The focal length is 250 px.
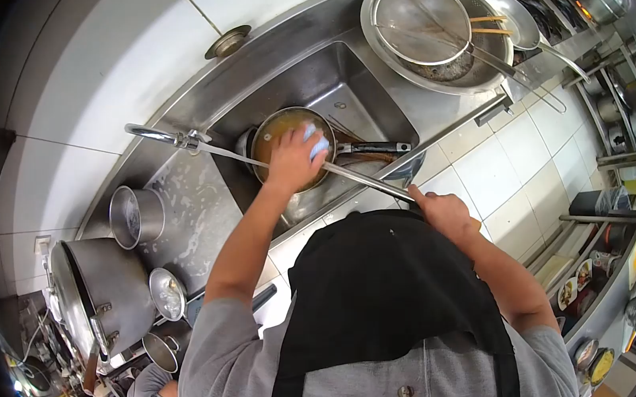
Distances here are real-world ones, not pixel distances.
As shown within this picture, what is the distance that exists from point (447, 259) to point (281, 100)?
0.678 metres

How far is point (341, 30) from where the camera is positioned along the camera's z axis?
53.3cm

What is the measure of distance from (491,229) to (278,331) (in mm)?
1524

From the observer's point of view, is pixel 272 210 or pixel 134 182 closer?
pixel 272 210

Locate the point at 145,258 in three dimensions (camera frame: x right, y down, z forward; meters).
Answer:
(-0.563, 0.189, 0.626)

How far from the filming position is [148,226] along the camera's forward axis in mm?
566

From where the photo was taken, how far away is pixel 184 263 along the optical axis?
0.617 metres

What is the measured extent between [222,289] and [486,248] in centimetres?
45.3

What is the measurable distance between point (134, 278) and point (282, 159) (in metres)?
0.581

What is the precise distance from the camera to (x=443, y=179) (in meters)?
1.267

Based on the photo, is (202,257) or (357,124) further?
(357,124)

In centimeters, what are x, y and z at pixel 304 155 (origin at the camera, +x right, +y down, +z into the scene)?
(-2.8, -8.8, 49.7)

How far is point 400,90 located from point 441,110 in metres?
0.113

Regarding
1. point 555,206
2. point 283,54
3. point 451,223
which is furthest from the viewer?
point 555,206

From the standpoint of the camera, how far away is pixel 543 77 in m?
0.512

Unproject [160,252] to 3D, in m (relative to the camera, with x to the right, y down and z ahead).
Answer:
(-0.501, 0.166, 0.641)

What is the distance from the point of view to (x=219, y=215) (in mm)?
596

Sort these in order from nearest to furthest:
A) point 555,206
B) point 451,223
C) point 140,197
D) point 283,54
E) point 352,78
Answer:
point 451,223
point 283,54
point 140,197
point 352,78
point 555,206

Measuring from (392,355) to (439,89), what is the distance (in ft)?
1.480

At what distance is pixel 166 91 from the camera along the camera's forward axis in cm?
44.3

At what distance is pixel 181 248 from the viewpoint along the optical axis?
61.8cm

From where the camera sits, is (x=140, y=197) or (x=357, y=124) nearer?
(x=140, y=197)

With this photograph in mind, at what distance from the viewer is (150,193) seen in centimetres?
64.1
